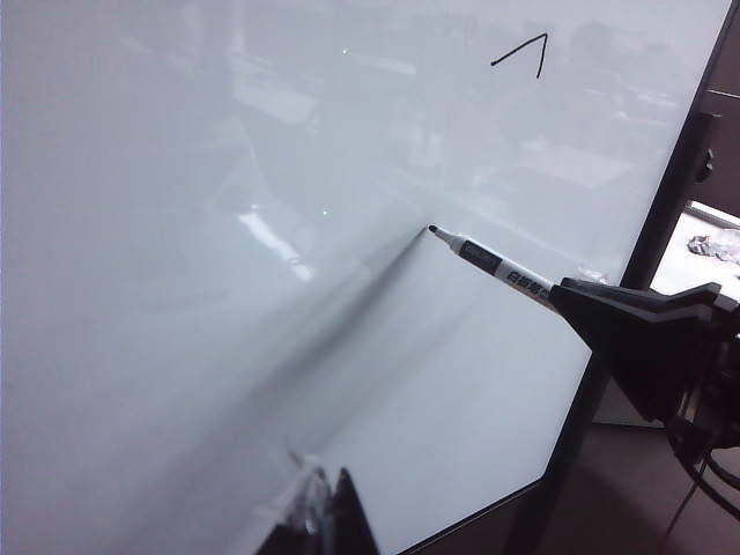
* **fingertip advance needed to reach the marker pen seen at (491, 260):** 236 millimetres.
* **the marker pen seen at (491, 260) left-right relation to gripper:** Right.
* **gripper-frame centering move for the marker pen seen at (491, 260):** Right: 79 millimetres and down: 73 millimetres.
